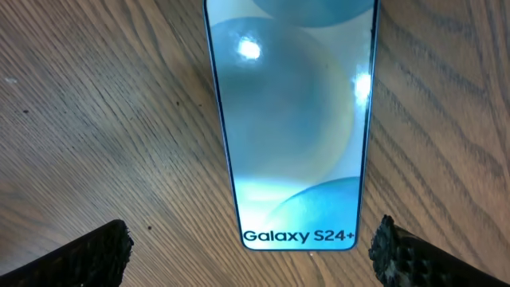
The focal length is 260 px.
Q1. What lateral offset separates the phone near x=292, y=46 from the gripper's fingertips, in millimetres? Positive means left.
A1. -18

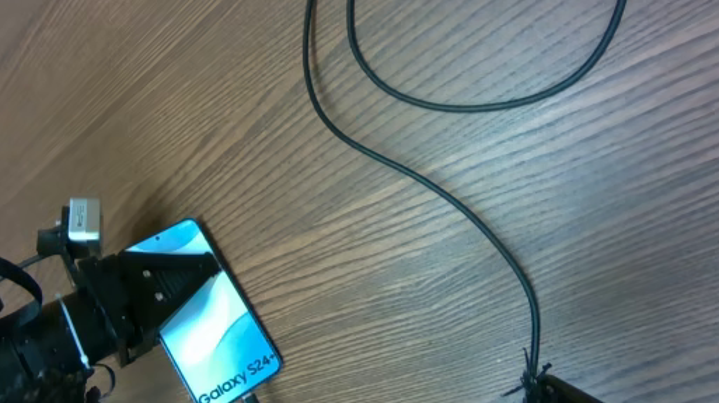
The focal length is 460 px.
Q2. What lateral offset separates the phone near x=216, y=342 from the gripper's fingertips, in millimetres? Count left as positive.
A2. 79

